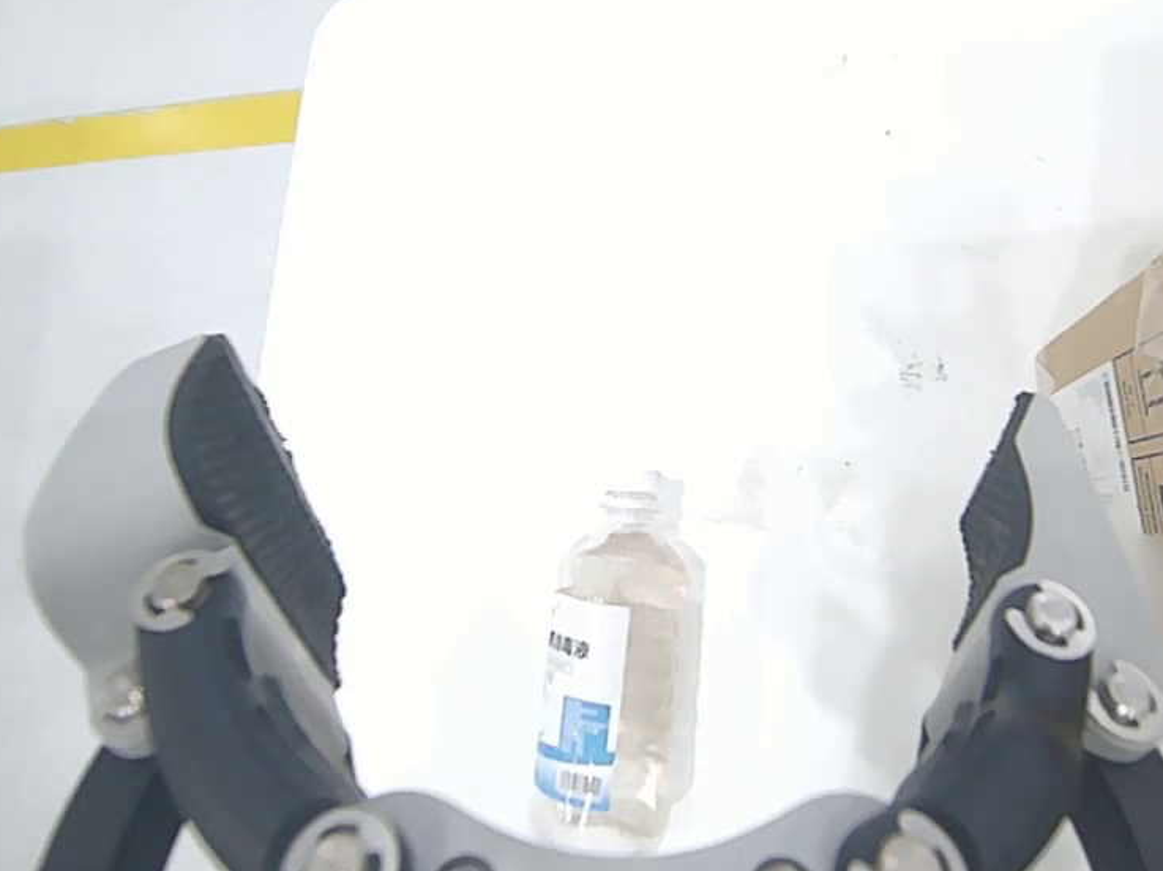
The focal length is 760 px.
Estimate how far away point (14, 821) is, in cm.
112.6
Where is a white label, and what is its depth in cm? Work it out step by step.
Pixel: (584, 636)
Opposite edges: (572, 805), (591, 602)
Span in the image = sqrt((591 - 572)^2 + (805 - 602)^2) = 204 px
Physical span: about 9.0 cm
Distance from the camera = focal length * physical span / span in the image = 760 * 9.0 / 204 = 33.5 cm
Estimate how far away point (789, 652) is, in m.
0.39
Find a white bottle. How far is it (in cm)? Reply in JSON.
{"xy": [613, 770], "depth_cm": 33.9}
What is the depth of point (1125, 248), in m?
0.39
